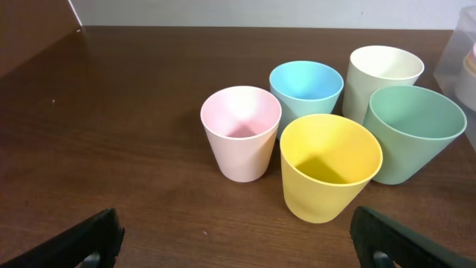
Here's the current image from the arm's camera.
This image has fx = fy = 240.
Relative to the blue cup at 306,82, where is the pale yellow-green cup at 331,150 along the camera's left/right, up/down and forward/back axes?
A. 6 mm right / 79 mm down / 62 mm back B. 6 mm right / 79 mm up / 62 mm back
A
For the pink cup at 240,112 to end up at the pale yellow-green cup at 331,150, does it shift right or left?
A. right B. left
A
